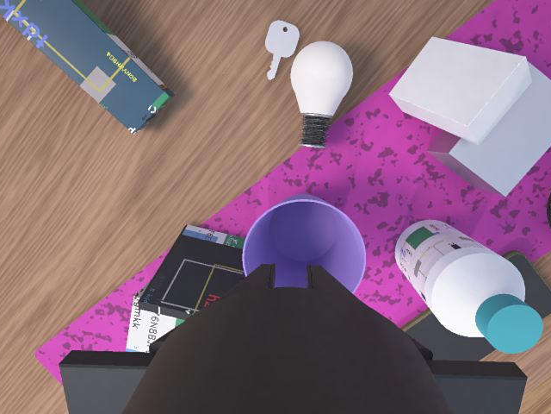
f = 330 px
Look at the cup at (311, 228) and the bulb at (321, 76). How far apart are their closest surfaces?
4 cm.
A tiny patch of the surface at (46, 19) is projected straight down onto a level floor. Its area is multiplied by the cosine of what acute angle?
14 degrees.
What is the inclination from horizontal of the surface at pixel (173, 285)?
67 degrees.
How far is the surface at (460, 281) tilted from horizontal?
56 degrees.
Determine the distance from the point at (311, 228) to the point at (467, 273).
14 cm.
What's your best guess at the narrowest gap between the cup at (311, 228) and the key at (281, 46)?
10 cm.
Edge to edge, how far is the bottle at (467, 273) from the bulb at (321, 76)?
11 cm.
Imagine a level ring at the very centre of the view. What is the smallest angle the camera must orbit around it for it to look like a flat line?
77 degrees.
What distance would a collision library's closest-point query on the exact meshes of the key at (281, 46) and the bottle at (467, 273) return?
18 cm.
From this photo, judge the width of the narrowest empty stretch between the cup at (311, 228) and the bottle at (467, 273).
5 cm.
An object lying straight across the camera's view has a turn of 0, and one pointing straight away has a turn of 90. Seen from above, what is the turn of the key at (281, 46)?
71 degrees.
